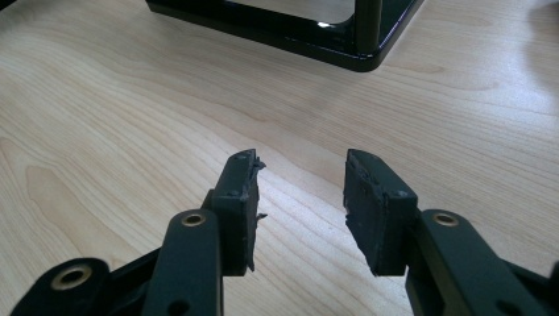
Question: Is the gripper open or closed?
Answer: The gripper is open.

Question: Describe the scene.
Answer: Two dark gripper fingers with worn, ragged pads reach over a light wood-grain surface. A glossy black object with a rounded corner and an upright post stands at the top of the view. The surface between the fingers is empty.

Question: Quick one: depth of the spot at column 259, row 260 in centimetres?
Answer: 15.5 centimetres

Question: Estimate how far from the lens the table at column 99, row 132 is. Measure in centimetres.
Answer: 23.3 centimetres

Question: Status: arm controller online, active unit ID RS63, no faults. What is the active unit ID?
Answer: RS63

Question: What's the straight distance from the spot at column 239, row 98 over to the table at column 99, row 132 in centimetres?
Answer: 11.9 centimetres

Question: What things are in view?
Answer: Gripper fingers, wood-grain surface, glossy black frame

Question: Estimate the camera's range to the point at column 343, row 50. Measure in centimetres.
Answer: 20.8 centimetres

